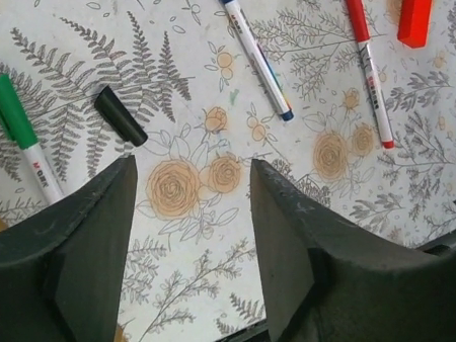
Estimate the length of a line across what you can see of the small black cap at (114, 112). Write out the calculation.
Real size ≈ 4.1 cm
Endpoints: (99, 93), (140, 144)
Apparent size = √((140 - 99)² + (144 - 93)²) = 65 px
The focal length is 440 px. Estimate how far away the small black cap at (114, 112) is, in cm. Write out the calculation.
Depth = focal length · real size / apparent size = 440 · 4.1 / 65 = 27.8 cm
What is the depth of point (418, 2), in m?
0.41
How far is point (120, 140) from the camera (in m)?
0.28
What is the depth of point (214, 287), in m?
0.31
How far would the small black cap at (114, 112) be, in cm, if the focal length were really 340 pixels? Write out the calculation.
Depth = focal length · real size / apparent size = 340 · 4.1 / 65 = 21.4 cm
